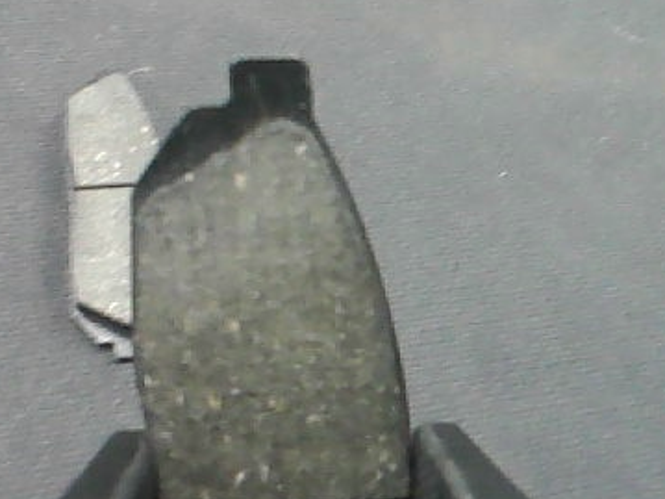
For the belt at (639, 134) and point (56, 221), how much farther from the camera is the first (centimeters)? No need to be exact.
7 cm.
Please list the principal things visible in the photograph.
Two speckled pad-like pieces, two dark gripper fingertips, grey textured surface
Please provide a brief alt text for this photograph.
Two brake-pad-like pieces on a grey surface
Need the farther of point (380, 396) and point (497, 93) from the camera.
Point (497, 93).
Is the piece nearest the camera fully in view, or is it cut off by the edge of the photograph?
Cut off by the bottom edge
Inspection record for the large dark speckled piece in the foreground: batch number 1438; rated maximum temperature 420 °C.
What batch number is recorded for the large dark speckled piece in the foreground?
The recorded batch number of the piece is 1438.
